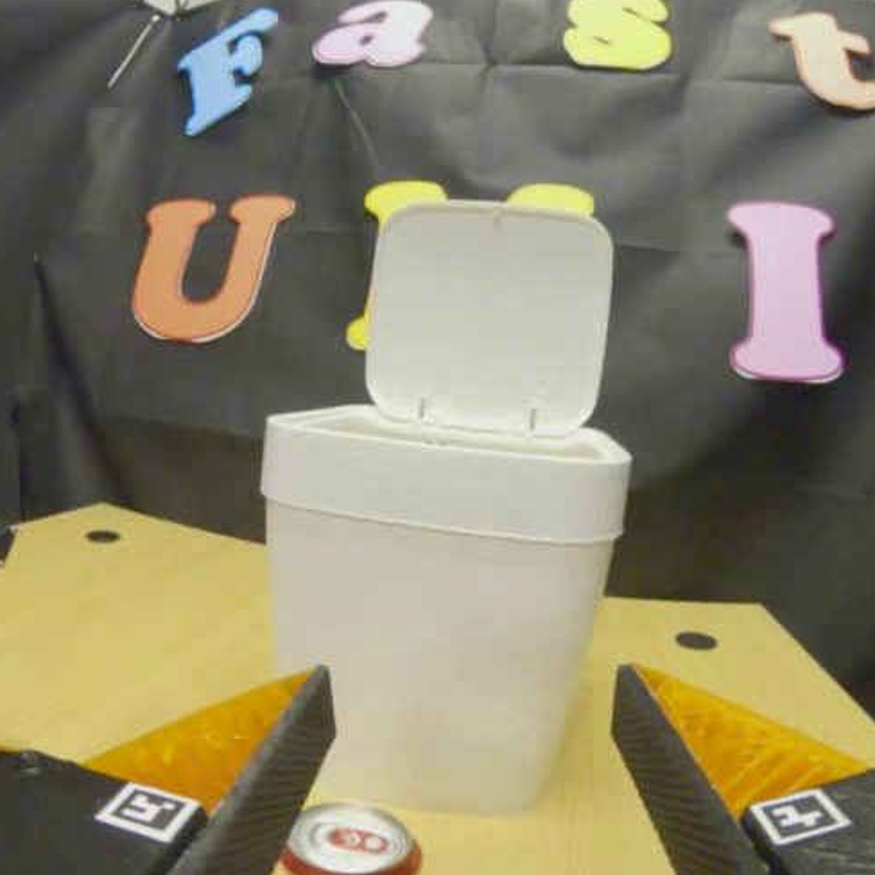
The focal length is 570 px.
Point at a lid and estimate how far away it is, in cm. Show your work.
Position in the image: (490, 298)
Edges: (370, 303), (607, 328)
Apparent span = sqrt((607 - 370)**2 + (328 - 303)**2) = 238 px
Physical span ~ 19.4 cm
Distance = focal length * physical span / apparent span = 570 * 19.4 / 238 = 46.5 cm
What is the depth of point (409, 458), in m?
0.267
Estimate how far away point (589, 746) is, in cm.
41.0
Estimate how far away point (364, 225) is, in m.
0.841
